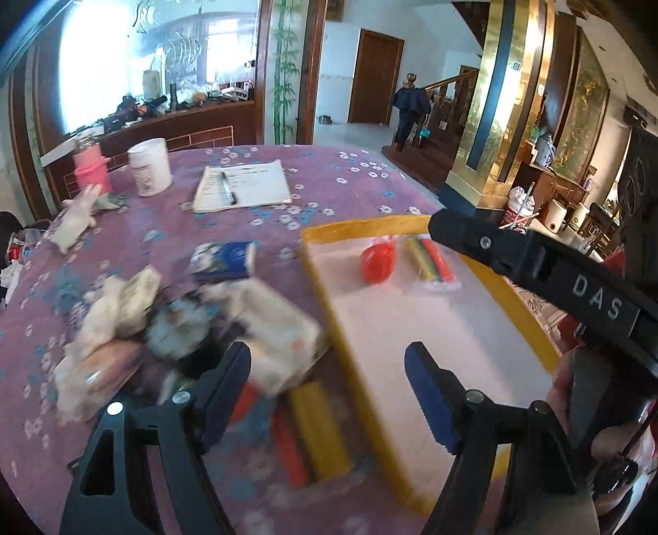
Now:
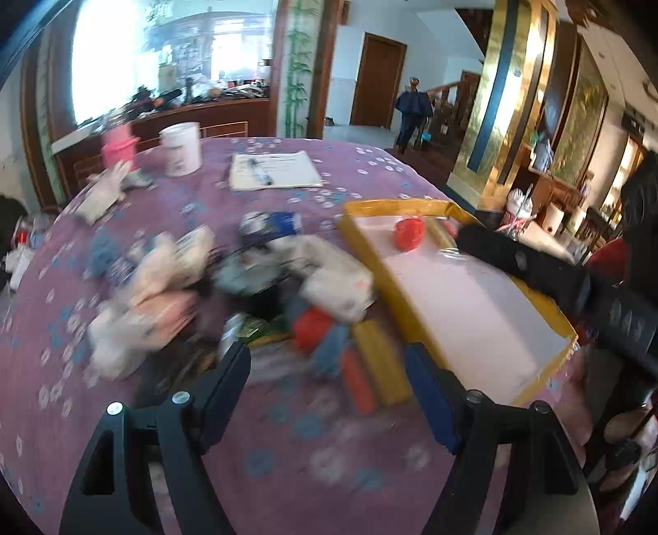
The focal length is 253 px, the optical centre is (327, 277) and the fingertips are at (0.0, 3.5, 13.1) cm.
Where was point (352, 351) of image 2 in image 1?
[287, 419]
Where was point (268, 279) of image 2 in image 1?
[194, 341]
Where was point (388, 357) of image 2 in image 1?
[326, 427]
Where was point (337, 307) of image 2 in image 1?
[262, 381]
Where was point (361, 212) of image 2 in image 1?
[323, 238]
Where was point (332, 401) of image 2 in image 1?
[267, 466]
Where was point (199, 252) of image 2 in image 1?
[143, 299]
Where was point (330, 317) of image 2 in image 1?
[254, 390]
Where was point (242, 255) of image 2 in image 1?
[174, 309]
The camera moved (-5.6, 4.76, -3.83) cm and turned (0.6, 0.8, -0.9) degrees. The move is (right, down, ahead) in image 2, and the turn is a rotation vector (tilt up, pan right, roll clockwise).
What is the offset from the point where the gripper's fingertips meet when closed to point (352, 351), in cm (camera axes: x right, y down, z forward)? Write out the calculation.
Same point in image 1: (287, 419)
Lens distortion: too large to triangulate
Estimated depth ≈ 20.5 cm
Right of the camera ≈ 2.1 cm
Down from the camera ≈ 6.2 cm
Offset = (right, down, depth) − fingertips = (2.1, 6.2, 20.5) − (0.0, 3.5, 13.1) = (2.1, 2.7, 7.4) cm
Between the fingers? no
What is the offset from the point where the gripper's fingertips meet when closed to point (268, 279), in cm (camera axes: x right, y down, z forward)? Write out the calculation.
Same point in image 1: (194, 341)
Lens distortion: too large to triangulate
Estimated depth ≈ 20.6 cm
Right of the camera = (x − centre x) × depth ÷ focal length = (268 − 327) × 20.6 ÷ 253 = -4.8 cm
Down from the camera = (y − centre y) × depth ÷ focal length = (279 − 277) × 20.6 ÷ 253 = 0.2 cm
Offset = (right, down, depth) − fingertips = (-4.8, 0.2, 20.6) − (0.0, 3.5, 13.1) = (-4.8, -3.3, 7.5) cm
Between the fingers? no
